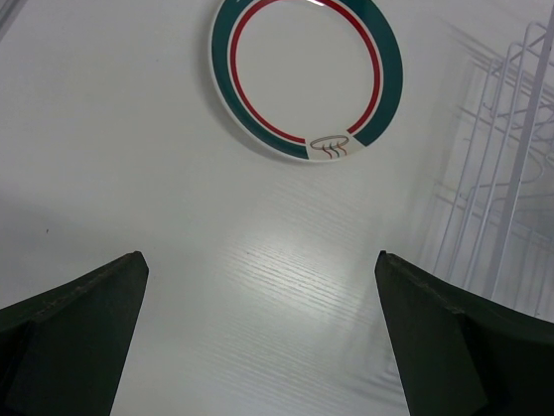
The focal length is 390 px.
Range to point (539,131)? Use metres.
Point (539,131) sits about 0.473 m away.
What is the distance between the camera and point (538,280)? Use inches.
The camera is 17.5 in from point (538,280).
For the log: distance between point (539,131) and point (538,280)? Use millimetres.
180 mm or so.
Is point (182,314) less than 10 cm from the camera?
Nope
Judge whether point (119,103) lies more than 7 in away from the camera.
Yep
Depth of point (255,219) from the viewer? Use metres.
It's about 0.362 m away.
